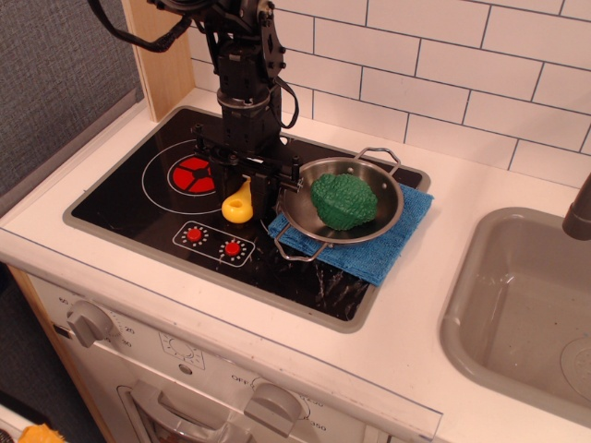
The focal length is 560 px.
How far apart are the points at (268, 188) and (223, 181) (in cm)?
4.7
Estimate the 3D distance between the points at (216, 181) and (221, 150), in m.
0.03
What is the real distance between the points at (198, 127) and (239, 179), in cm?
6.1
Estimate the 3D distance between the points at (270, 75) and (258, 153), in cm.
6.3
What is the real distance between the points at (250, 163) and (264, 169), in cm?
1.8
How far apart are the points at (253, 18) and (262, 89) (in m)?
0.06
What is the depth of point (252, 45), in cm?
40.6
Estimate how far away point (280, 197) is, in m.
0.49
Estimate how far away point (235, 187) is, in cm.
50.0
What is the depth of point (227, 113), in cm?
42.9
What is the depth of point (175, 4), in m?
0.31
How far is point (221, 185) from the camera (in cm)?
47.7
